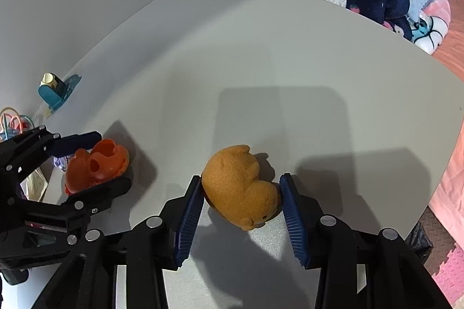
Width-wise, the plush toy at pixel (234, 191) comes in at 28 millimeters.
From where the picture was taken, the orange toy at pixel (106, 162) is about 141 millimeters away.
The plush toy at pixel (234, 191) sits 97 millimeters from the camera.
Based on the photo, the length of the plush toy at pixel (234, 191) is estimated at 44 millimeters.
